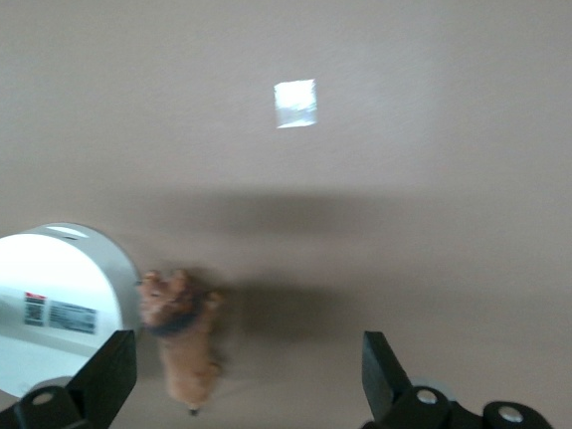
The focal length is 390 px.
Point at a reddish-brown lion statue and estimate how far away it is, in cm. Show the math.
Pixel: (185, 334)
Edges: (181, 270), (181, 402)
Apparent size = 402 - 270 = 132 px
True size ≈ 8.4 cm
Distance from the camera = focal length * true size / apparent size = 390 * 8.4 / 132 = 24.8 cm
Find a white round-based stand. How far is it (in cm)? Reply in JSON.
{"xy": [37, 320], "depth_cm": 26.5}
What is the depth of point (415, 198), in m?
0.261
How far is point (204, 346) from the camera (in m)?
0.248
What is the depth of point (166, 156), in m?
0.270
